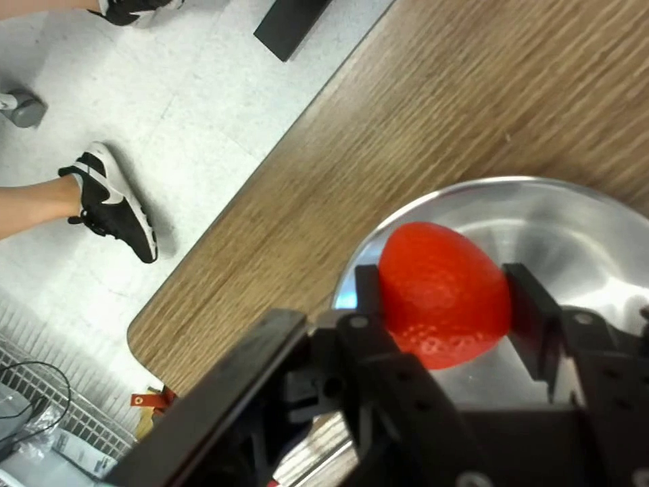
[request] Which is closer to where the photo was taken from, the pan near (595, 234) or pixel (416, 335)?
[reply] pixel (416, 335)
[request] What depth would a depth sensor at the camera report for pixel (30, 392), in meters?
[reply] around 1.168 meters
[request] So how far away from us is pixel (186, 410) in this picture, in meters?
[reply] around 0.097 meters
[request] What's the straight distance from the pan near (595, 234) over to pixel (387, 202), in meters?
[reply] around 0.079 meters
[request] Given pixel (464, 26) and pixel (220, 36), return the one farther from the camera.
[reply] pixel (220, 36)
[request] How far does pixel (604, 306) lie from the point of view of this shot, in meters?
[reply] around 0.189 meters
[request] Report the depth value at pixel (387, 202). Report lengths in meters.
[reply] around 0.203 meters
